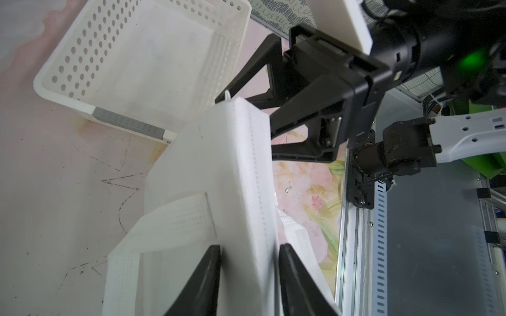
Along the gripper's pointing direction, the basket near (82, 54) lies ahead of the fingertips by 217 mm.
The left/right gap between the gripper fingers and the basket near (82, 54) measures 233 mm left.
Seen from the hand camera, aiming at the basket near (82, 54) calls for a shift up.
